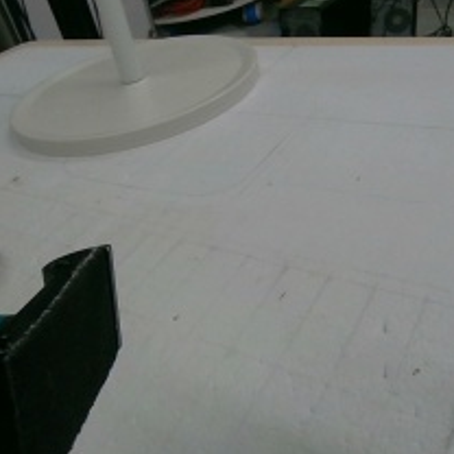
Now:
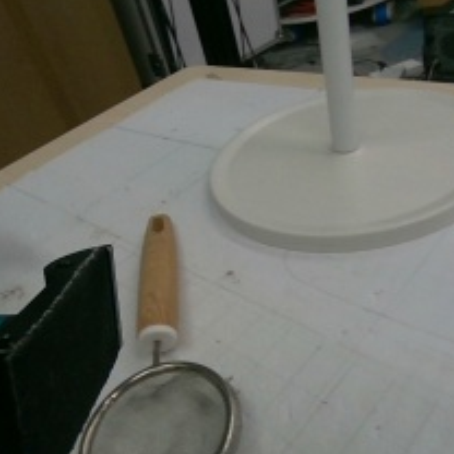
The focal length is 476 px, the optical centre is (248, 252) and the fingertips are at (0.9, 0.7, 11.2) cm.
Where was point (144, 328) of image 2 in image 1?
out of view
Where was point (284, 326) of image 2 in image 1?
[49, 206]
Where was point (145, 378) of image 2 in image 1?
out of view
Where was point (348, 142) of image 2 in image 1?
[131, 76]
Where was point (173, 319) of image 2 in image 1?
out of view
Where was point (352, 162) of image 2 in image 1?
[135, 89]
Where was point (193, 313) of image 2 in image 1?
out of view
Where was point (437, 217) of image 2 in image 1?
[191, 114]
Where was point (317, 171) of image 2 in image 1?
[106, 99]
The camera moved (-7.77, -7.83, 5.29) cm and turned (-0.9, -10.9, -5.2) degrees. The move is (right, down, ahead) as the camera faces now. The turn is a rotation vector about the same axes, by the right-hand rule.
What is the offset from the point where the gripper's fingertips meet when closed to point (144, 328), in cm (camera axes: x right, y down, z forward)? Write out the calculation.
Match in image 1: out of view, so can't triangulate
Estimated depth: about 24.0 cm
Right of the camera = (x - centre x) * depth / focal length = (144 - 248) * 24.0 / 476 = -5.2 cm
Down from the camera = (y - centre y) * depth / focal length = (328 - 252) * 24.0 / 476 = 3.8 cm
Offset = (right, down, depth) - fingertips = (-5.2, 3.8, 24.0) - (0.9, 0.7, 11.2) = (-6.1, 3.1, 12.8) cm
Between the fingers? no
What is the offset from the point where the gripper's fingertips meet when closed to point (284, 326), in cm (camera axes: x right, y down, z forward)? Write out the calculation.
Match in image 1: (49, 206)
Lens distortion: small
With the camera's turn undone = (49, 206) rotated by (0.9, 10.9, 5.2) degrees = (153, 188)
Shift in y = 188 - 326 = -138 px
Pixels from centre = 188 - 252 = -64 px
Depth = (focal length * move down - pixels from centre * move ahead) / shift = (476 * (-7.83) - (-64) * 5.29) / (-138) = (-3727.08 - (-338.56)) / (-138) = -3388.52 / (-138) = 24.6 cm
Right of the camera = (x - centre x) * depth / focal length = (284 - 248) * 24.6 / 476 = 1.9 cm
Down from the camera = (y - centre y) * depth / focal length = (326 - 252) * 24.6 / 476 = 3.8 cm
Offset = (right, down, depth) - fingertips = (1.9, 3.8, 24.6) - (0.9, 0.7, 11.2) = (1.0, 3.1, 13.4) cm
Between the fingers? no
